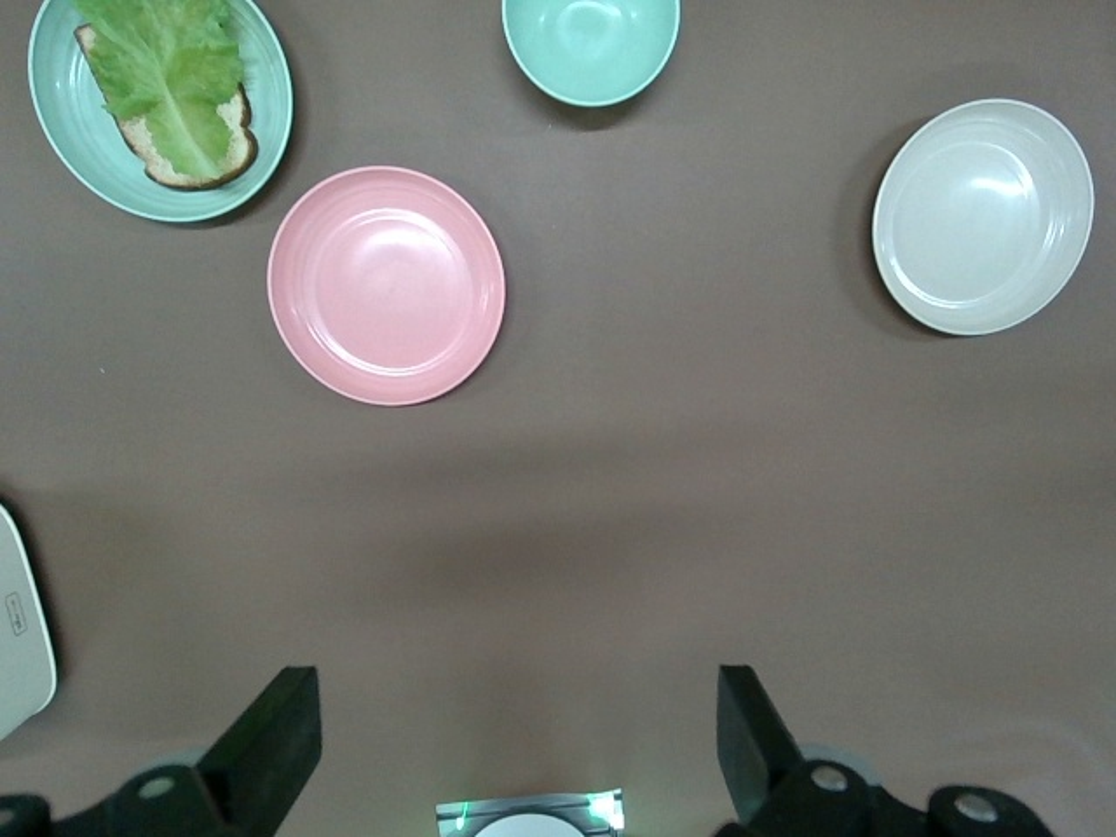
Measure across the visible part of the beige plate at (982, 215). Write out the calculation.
True span ≈ 19.6 cm
Edges: (983, 100), (983, 333)
Span in the image = 333 − 100 = 233 px
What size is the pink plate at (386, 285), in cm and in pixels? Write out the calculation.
True span ≈ 20.1 cm
Edges: (299, 199), (473, 373)
Span in the image = √((473 − 299)² + (373 − 199)²) = 246 px
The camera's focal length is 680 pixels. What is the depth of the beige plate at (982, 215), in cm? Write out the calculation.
Depth = focal length × true span / span in the image = 680 × 19.6 / 233 = 57.2 cm
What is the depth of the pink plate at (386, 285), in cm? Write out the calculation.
Depth = focal length × true span / span in the image = 680 × 20.1 / 246 = 55.6 cm
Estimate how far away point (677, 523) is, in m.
0.646
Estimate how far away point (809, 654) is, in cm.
68.0
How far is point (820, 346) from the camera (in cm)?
61.7
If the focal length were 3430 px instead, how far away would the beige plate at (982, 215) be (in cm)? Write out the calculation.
Depth = focal length × true span / span in the image = 3430 × 19.6 / 233 = 288.5 cm
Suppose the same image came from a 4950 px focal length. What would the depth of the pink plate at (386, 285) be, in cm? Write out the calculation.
Depth = focal length × true span / span in the image = 4950 × 20.1 / 246 = 404.5 cm
